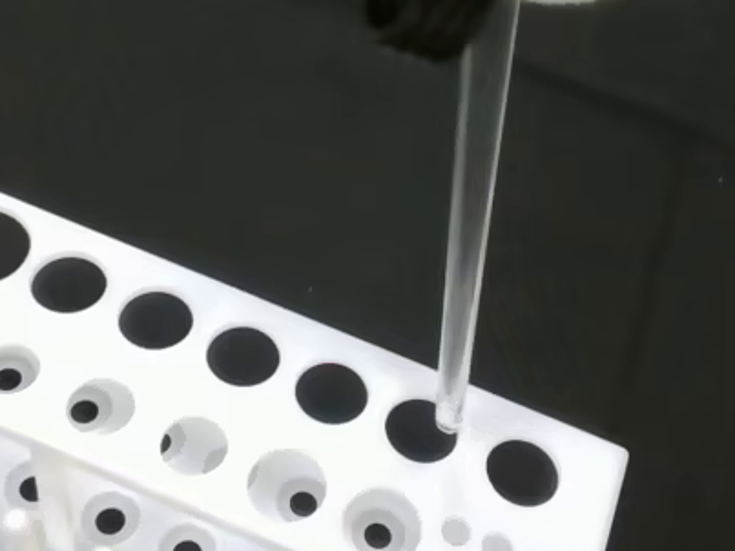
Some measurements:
Determine whether the spot at pixel column 157, row 141 is located at a distance greater than 1000 mm from the camera. Yes or no? -> no
Range to the spot at pixel column 506, row 238 in millimeters? Tell me briefly. -> Close to 500 mm.
How far does the camera sit from the spot at pixel column 139, row 62 in millimeters? Tell me briefly. -> Somewhere near 525 mm.
Find the distance between the spot at pixel column 637, row 212 and the camera. (in millimeters) Tell me briefly. -> Maybe 520 mm.
